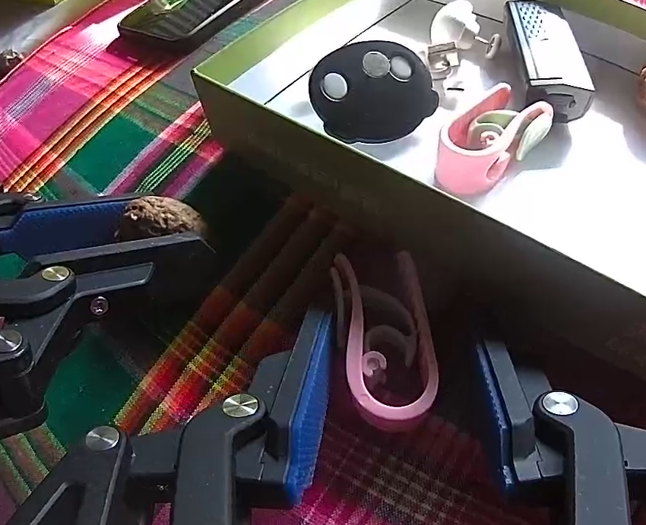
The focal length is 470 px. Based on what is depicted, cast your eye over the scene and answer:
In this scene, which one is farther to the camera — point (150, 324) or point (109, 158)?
point (109, 158)

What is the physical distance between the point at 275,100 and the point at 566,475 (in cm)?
17.0

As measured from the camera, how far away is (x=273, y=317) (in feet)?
0.457

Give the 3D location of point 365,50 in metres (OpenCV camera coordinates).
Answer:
(0.014, -0.077, 0.158)

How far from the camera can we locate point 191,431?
7.7cm

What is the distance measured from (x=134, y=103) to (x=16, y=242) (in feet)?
0.364

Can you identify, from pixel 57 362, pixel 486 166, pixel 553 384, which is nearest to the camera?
pixel 57 362

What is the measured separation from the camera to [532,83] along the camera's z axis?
14.5 cm

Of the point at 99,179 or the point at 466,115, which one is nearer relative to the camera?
the point at 466,115

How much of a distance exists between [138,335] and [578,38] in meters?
0.223

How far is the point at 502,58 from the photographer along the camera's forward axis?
0.185 m

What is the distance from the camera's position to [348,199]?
0.136m

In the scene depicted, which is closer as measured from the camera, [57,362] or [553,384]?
[57,362]

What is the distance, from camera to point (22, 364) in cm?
7.4

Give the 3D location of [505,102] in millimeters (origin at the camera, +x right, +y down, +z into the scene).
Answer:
(68, -59, 158)

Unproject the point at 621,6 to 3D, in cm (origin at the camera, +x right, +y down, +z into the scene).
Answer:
(12.9, -11.1, 15.1)

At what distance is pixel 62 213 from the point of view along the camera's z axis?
0.133 metres

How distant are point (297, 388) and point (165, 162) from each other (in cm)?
12.9

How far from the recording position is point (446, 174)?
0.477 ft

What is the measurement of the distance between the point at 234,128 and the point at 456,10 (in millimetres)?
107

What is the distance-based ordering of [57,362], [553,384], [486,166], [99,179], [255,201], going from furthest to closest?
[99,179], [255,201], [486,166], [553,384], [57,362]

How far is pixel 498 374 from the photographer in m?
0.086

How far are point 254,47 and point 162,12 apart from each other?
126mm
